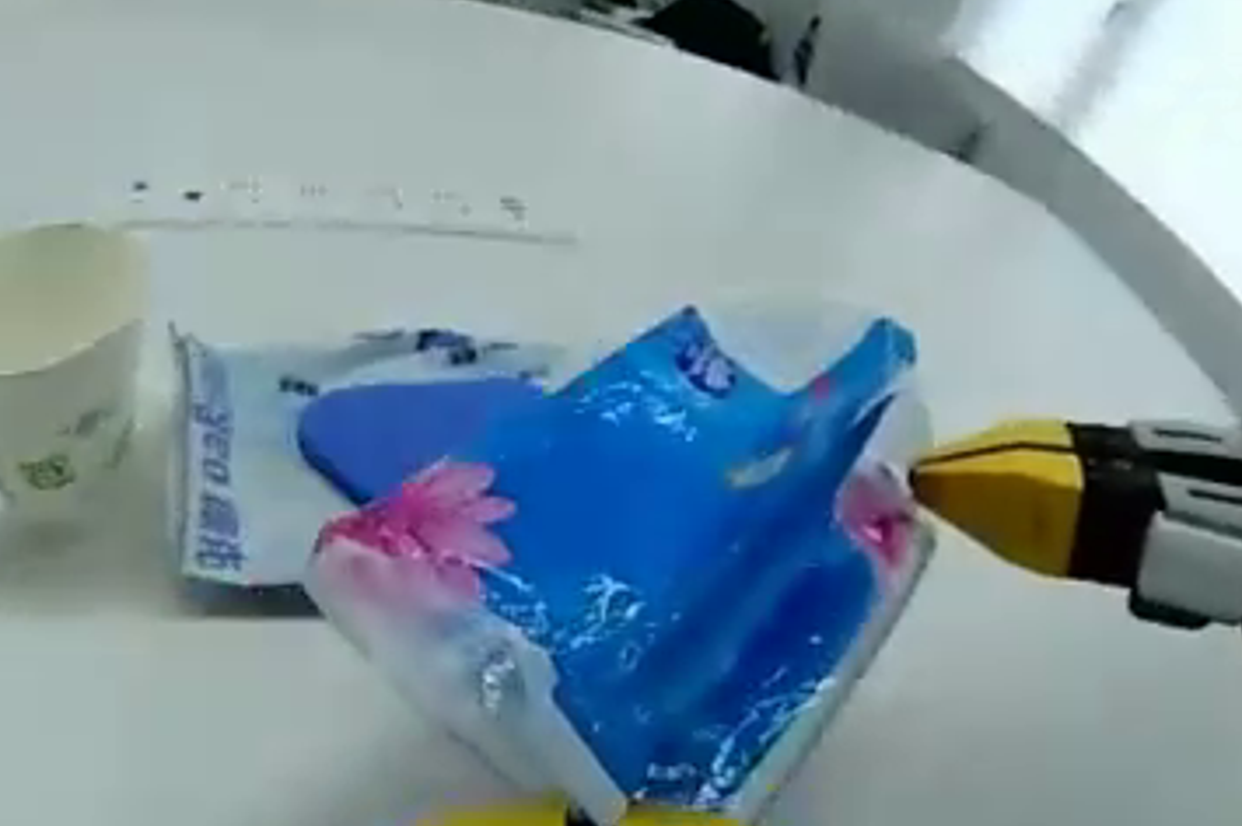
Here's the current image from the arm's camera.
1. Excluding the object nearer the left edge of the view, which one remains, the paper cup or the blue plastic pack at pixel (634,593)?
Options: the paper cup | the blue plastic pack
the blue plastic pack
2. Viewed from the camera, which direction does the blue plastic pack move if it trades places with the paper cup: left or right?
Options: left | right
left
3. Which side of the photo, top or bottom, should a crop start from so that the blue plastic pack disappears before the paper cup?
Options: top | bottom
bottom
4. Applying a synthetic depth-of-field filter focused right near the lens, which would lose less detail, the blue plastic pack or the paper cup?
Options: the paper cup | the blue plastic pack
the blue plastic pack
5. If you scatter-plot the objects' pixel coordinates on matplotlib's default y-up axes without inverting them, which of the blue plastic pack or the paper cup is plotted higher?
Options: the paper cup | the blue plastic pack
the blue plastic pack
